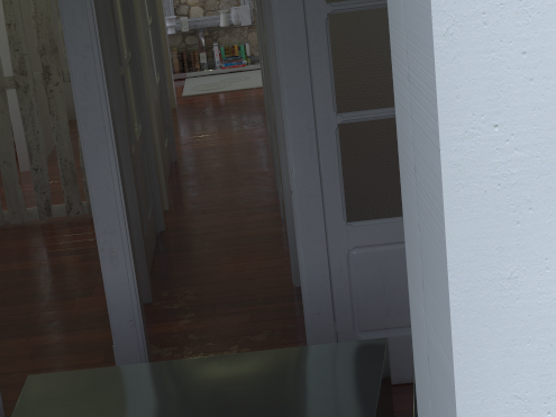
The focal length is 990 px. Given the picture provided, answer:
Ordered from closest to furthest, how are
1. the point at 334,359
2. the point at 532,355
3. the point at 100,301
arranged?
the point at 532,355
the point at 334,359
the point at 100,301

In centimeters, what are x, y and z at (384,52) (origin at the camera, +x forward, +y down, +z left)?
(384, -60, -41)

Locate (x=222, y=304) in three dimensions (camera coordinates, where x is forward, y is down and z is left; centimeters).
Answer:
(525, 50, 29)

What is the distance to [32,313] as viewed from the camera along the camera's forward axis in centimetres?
539

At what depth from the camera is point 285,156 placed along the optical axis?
16.9ft

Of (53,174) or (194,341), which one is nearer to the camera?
(194,341)

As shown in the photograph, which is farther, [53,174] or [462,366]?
[53,174]

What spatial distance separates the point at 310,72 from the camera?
12.6ft

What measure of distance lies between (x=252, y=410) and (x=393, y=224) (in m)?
1.42

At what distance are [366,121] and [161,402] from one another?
4.99 feet

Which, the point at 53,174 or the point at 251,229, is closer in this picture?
the point at 251,229

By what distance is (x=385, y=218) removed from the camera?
4.04 meters

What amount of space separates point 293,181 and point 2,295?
2465 millimetres

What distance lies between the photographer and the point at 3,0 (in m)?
6.46

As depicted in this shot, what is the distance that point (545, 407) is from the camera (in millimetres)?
1048

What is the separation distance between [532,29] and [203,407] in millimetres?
2119

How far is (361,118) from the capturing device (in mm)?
3897

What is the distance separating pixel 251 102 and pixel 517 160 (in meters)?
9.23

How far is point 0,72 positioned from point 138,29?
995 millimetres

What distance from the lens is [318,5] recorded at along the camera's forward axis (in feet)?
12.3

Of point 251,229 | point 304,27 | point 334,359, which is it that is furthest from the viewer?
point 251,229

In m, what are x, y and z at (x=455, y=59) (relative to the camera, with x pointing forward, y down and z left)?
(0.93, -0.14, -0.16)

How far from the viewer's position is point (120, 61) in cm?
552
